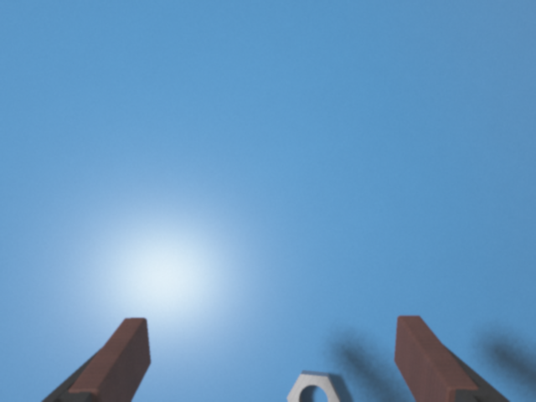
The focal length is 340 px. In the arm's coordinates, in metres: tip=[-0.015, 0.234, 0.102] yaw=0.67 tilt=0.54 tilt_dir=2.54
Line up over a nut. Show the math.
Nut: pixel (315, 379)
Going straight down, the gripper lands at: (301, 324)
Gap right in the image ≈ 0.008 m
Gap up in the image ≈ -0.029 m
Image right, in the arm's axes = (cos(yaw), sin(yaw)) = (cos(0.67), sin(0.67)) = (0.784, 0.621)
Image up, in the arm's axes = (-sin(yaw), cos(yaw)) = (-0.621, 0.784)
Move = gap right × image right + gap up × image up = 0.008 × (0.784, 0.621) + (-0.029) × (-0.621, 0.784) = (0.024, -0.018) m
New position = tip + move = (-0.015, 0.234) + (0.024, -0.018) = (0.009, 0.216) m
Distance to move = √(0.024² + (-0.018)²) = 0.030 m
Lined up before moving (within 0.02 m)? 0.030 ≥ 0.02, so no
